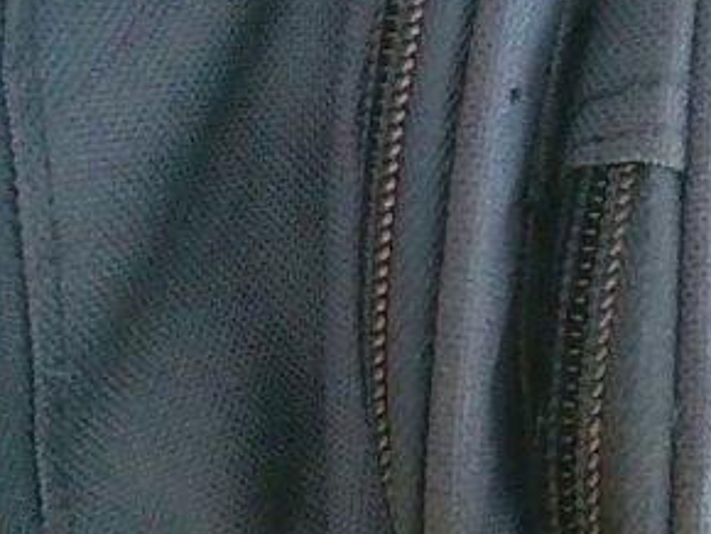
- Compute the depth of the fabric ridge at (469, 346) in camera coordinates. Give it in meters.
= 0.089
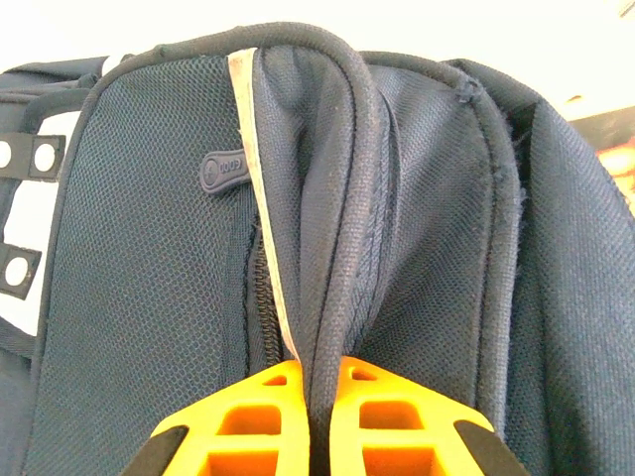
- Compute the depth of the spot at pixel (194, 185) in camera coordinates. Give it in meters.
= 0.118
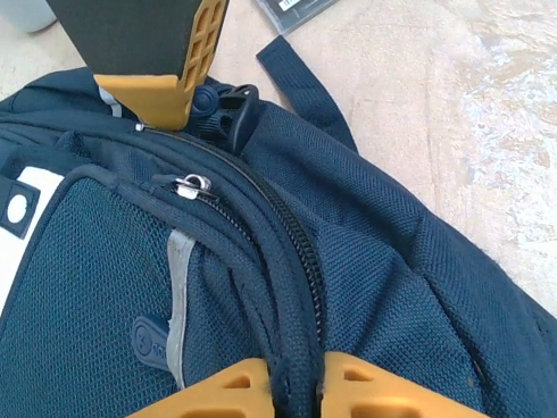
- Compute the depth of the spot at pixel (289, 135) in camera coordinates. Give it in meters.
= 0.214
